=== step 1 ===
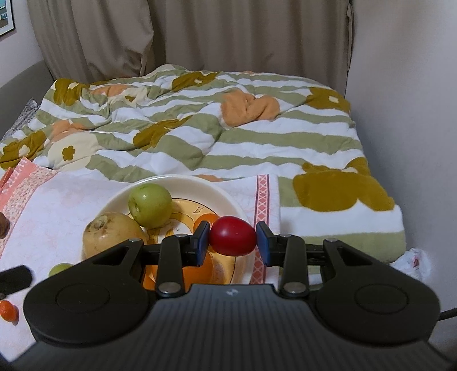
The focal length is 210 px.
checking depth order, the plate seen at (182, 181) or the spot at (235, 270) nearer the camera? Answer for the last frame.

the spot at (235, 270)

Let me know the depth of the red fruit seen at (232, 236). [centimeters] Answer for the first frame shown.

12.8cm

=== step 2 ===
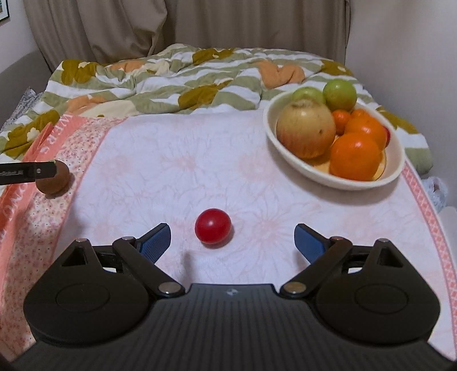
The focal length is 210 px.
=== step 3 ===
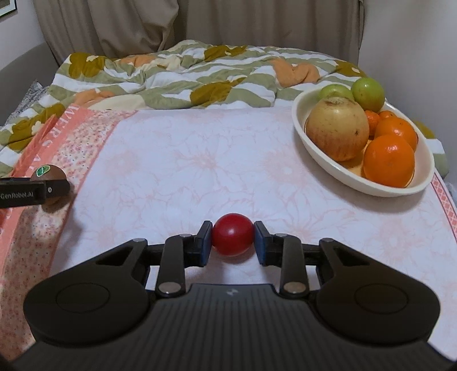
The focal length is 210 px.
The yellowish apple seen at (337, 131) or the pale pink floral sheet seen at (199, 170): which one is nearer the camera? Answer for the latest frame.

the yellowish apple

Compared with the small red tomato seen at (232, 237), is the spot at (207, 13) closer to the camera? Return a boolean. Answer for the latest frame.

false

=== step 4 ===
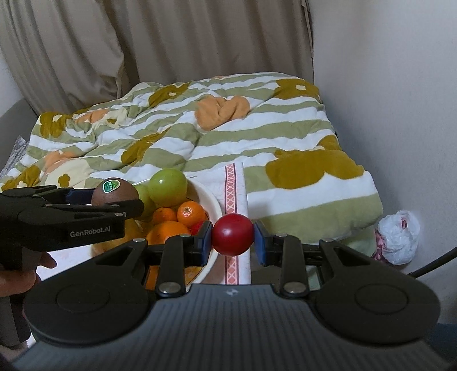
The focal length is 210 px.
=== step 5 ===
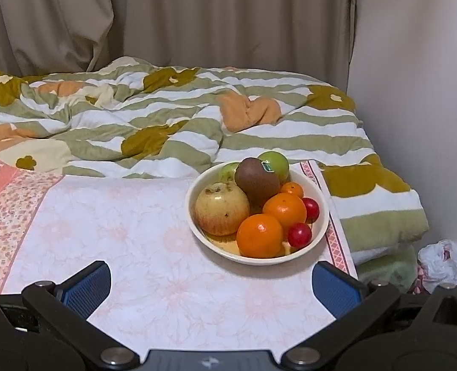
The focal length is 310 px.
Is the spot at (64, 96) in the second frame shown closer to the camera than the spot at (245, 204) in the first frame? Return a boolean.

false

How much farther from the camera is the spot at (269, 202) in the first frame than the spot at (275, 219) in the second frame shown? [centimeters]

6.8cm

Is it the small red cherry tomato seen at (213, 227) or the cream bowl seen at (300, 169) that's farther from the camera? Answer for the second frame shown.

the cream bowl

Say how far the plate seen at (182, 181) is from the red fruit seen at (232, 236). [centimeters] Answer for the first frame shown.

15.4cm

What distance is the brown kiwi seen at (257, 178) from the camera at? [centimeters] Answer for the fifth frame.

41.8cm

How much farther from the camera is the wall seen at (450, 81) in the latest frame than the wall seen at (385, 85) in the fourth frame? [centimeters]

20.5cm

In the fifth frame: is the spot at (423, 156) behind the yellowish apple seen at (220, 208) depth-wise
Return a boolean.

true

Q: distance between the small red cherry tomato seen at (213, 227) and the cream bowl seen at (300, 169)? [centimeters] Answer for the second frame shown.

10.5cm

